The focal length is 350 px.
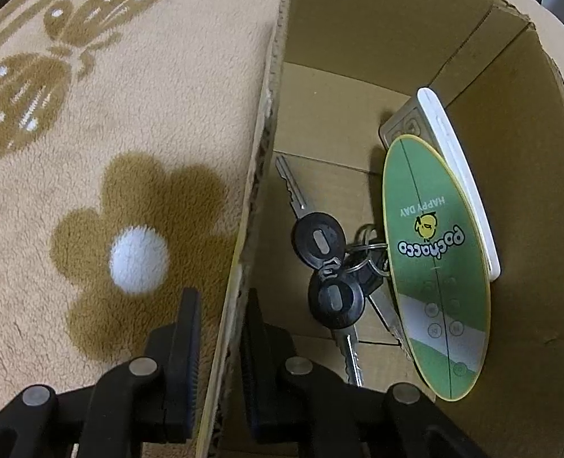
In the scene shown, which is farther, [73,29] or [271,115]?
[73,29]

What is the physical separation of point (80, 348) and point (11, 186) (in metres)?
0.12

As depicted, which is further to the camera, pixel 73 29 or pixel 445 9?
pixel 73 29

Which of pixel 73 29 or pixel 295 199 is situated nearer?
pixel 295 199

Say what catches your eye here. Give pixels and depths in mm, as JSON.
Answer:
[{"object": "open brown cardboard box", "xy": [393, 11], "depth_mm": 159}, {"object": "white slab-shaped remote", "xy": [455, 148], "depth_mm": 163}]

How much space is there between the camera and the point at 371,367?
0.18 meters

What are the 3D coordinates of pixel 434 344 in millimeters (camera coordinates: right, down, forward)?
(84, 62, 169)

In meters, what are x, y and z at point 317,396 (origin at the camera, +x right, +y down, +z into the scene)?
(0.009, 0.037, 0.072)

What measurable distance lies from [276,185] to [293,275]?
0.165 ft

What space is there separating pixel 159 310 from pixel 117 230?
50 mm

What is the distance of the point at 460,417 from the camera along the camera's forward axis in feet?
0.52

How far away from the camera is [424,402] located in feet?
0.23

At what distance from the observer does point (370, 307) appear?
0.19 m

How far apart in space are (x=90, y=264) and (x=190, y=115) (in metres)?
0.11

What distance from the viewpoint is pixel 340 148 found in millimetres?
206

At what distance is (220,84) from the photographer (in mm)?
208

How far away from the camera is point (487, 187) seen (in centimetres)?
18.1

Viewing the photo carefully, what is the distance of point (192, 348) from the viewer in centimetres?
8.7
